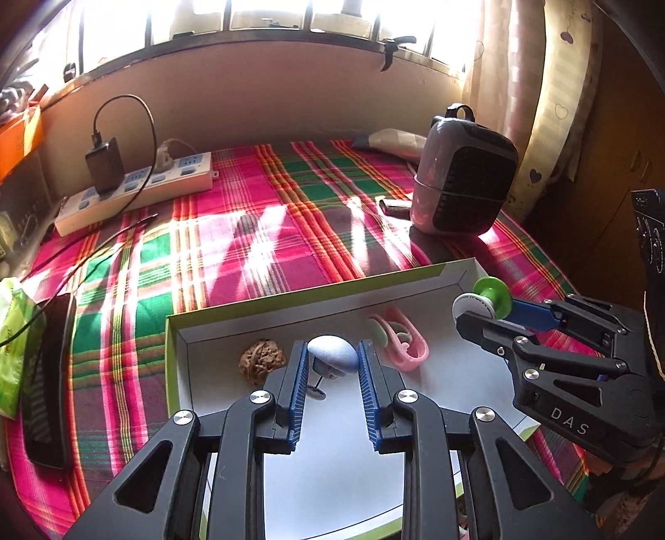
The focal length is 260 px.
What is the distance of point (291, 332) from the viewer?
17.4 centimetres

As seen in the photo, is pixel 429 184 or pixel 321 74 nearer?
pixel 429 184

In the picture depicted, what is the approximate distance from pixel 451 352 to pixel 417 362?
1.81 inches

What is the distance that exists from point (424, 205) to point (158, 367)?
0.899ft

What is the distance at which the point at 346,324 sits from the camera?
18.4cm

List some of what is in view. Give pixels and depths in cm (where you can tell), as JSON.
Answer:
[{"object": "plaid cloth", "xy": [258, 233], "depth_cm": 23.7}, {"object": "pink clip", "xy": [401, 343], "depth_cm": 16.8}, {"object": "phone", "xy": [46, 374]}, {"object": "power strip", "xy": [137, 191], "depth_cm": 23.4}, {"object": "white tray", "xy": [291, 310], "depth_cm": 16.6}, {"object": "walnut", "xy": [263, 362], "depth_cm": 13.5}]

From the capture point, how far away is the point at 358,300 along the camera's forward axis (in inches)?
7.27

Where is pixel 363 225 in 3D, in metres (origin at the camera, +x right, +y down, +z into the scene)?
(0.033, -0.060, 0.267)

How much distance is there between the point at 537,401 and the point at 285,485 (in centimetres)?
13.5

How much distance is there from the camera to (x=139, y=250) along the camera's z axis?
20.4 centimetres

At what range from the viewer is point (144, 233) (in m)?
0.220

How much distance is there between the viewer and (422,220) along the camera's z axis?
0.832ft

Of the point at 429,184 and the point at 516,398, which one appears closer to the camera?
the point at 516,398

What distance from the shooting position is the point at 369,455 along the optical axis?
0.421ft

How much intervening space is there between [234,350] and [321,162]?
1.019 ft

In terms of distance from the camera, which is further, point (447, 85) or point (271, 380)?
point (447, 85)

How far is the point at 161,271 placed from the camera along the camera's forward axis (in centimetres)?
19.2

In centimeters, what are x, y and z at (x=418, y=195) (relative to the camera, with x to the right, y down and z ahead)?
(8.8, -8.9, 24.2)
